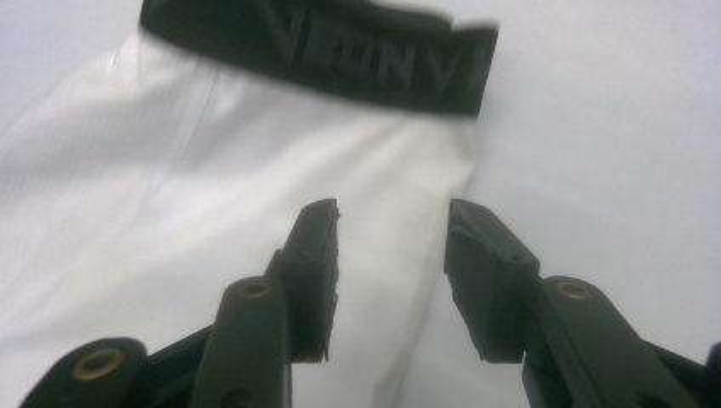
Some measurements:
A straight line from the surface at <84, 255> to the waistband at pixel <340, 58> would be 14.4cm long.
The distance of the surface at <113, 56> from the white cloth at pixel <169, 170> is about 7.2cm.
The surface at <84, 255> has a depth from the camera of 16.0cm.
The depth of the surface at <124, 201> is 16.6cm.
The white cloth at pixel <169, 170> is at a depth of 17.0cm.
